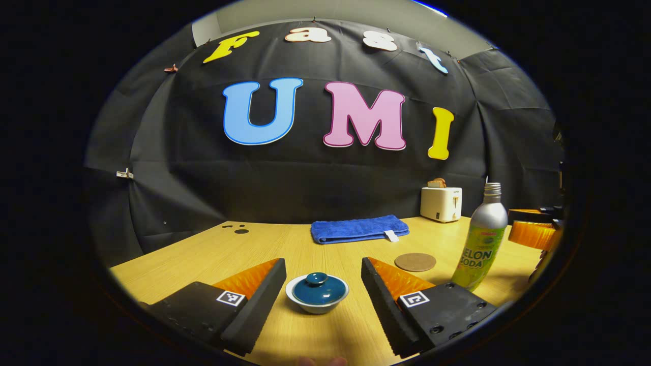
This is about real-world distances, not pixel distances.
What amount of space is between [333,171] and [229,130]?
0.477 meters

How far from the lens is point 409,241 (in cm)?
41.9

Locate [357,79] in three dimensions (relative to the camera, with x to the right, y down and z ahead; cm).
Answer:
(12.7, -55.4, 58.4)

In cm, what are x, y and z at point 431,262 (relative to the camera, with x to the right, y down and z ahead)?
(21.5, 18.0, 26.0)

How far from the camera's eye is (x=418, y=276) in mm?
222

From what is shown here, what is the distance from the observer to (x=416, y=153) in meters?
0.663

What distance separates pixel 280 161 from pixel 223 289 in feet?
1.919

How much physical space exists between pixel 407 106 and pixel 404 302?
81.3cm

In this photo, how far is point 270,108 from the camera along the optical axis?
1.858ft

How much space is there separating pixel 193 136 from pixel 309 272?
76.1 centimetres

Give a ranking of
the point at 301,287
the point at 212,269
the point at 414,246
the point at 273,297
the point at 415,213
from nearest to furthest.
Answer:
the point at 273,297
the point at 301,287
the point at 212,269
the point at 414,246
the point at 415,213

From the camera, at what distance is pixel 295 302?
139 mm

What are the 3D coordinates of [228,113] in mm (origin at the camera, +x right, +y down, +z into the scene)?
(-426, -353, 535)

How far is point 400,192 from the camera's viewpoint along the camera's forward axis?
2.280ft

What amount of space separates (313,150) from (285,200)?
248mm

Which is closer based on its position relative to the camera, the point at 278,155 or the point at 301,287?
the point at 301,287

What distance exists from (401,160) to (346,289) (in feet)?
2.109

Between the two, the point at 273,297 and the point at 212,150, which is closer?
the point at 273,297

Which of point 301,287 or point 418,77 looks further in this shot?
point 418,77

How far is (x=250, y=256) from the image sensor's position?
331mm

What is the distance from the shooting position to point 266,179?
24.31 inches

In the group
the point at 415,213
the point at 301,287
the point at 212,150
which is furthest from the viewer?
the point at 415,213

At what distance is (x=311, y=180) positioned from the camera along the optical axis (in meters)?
0.637
